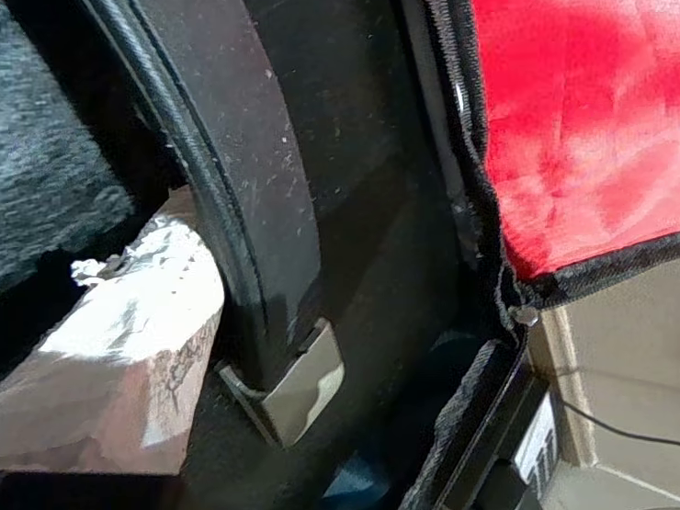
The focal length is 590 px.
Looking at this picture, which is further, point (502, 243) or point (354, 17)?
point (502, 243)

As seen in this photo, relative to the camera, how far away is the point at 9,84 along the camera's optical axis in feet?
0.356

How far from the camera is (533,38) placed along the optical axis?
0.181 meters

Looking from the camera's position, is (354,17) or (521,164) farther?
(521,164)

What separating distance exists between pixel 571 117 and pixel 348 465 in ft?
0.456

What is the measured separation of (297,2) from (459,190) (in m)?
0.081

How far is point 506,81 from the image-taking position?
18.6cm

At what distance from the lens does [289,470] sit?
16.7 centimetres

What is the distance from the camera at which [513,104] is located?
19.1cm

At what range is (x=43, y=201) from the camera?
0.118 m

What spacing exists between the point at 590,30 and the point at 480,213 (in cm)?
7.0

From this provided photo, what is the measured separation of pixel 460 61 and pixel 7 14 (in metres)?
0.112

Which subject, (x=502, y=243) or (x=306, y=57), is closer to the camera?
(x=306, y=57)

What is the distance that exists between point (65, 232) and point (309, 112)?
0.196ft

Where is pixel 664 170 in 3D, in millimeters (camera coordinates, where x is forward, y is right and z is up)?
(209, 123, 32)

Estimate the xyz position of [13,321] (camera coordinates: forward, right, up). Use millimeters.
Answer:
(120, -60, -12)

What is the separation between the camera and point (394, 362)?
0.203 metres

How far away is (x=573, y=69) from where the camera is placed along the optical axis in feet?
0.615

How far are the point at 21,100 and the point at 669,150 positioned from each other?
0.202 metres

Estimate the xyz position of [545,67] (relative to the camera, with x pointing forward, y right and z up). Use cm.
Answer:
(18.6, 6.8, 6.2)

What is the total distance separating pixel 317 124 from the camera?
149 mm
